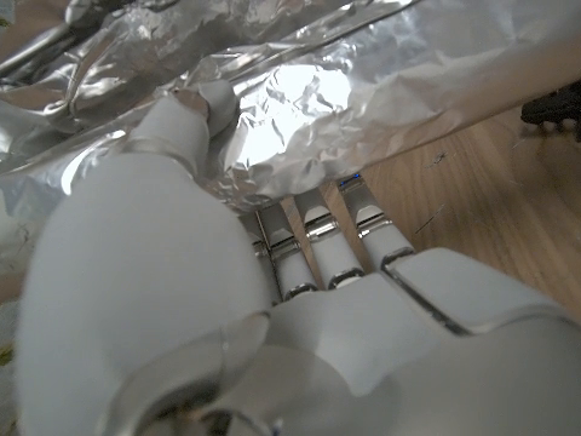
Query: Looking at this photo, what's the depth of the spot at pixel 11,355?
Result: 29.1 centimetres.
Query: So how far away from us is the spot at pixel 552,172 in this picture?
Result: 20.2 centimetres.
Query: Depth estimate for the spot at pixel 513,170, please.
Result: 22.6 centimetres.
Query: Which of the spot at pixel 406,165 and the spot at pixel 567,96 is the camera farther from?
Result: The spot at pixel 406,165.
Query: how far the spot at pixel 567,96 from the spot at pixel 552,172
Result: 5.7 centimetres.
Query: depth of the spot at pixel 540,177
Result: 20.6 centimetres.
Query: Please tell me the depth of the spot at pixel 478,208 as seen from the camera.
Result: 21.3 centimetres.
Query: Estimate, in the real 3D scene, the distance from the spot at pixel 478,208 to the spot at pixel 513,170.
Result: 4.5 centimetres.
